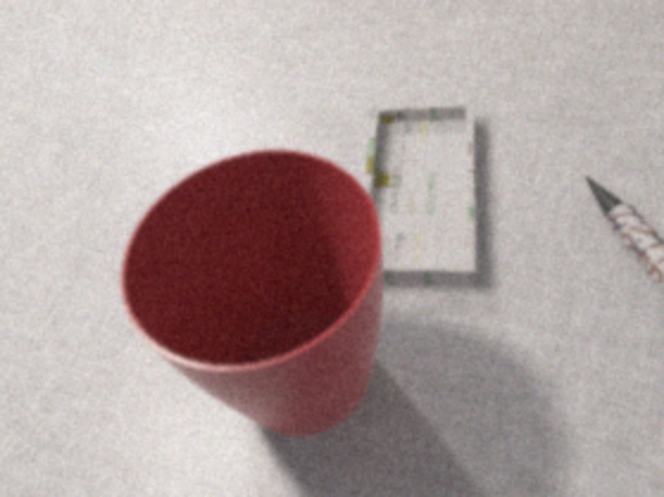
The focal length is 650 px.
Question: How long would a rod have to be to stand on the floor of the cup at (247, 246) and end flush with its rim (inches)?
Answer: 3.5 in

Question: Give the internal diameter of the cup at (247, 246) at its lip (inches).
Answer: 3.2 in

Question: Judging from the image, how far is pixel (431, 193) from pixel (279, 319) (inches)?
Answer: 3.8 in

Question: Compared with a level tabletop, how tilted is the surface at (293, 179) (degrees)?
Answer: 86°

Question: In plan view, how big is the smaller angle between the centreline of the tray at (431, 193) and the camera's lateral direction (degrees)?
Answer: 83°

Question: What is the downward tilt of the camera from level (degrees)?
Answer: 53°

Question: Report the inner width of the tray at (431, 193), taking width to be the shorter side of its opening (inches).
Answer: 1.8 in

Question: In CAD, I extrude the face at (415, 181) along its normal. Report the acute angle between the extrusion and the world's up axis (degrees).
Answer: 0°

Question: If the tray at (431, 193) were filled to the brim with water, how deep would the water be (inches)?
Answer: 0.4 in

